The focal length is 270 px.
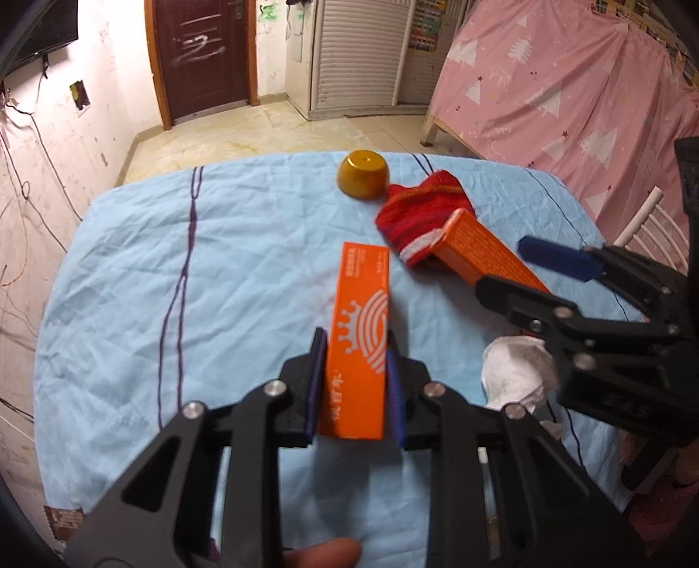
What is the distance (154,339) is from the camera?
0.378 ft

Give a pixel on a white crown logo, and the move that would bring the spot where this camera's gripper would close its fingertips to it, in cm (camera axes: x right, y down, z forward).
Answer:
(352,328), offset (0.0, -1.4, -2.3)

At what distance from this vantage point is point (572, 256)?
121mm

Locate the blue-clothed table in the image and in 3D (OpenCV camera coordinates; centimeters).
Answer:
(175, 262), at (-11.3, -0.9, 14.4)

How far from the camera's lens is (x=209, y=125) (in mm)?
1720

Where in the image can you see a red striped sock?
(420,219)

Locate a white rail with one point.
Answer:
(638, 219)

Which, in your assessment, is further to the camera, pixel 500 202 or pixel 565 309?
pixel 500 202

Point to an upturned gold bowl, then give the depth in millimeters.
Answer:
(364, 175), 183 millimeters

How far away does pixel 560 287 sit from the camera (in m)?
0.174

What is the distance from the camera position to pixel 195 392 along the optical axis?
10.5 cm

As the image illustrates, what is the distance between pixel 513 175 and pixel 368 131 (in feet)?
5.923

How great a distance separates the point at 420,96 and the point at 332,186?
2.498 metres

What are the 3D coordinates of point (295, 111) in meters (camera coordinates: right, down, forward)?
(-0.484, -1.374, 1.901)

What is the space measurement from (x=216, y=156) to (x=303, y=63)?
0.927 metres

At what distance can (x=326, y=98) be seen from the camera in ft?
5.589

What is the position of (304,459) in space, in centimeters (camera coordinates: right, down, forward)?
(-2.2, 8.1, 9.7)

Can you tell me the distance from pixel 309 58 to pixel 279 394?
2.026m

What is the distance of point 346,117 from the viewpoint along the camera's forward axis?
6.192 ft

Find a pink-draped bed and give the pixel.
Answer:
(568, 88)

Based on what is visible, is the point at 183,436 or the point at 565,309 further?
the point at 565,309

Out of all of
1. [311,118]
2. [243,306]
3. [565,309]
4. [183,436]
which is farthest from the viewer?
[311,118]

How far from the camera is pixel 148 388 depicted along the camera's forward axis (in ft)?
0.327
